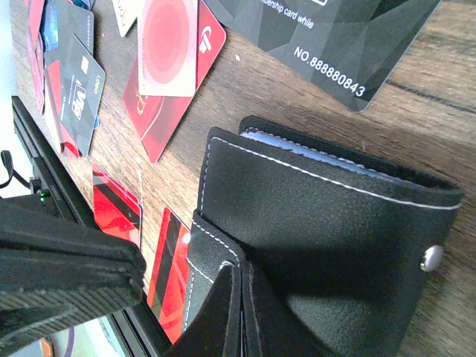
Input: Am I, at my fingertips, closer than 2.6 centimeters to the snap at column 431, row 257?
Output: No
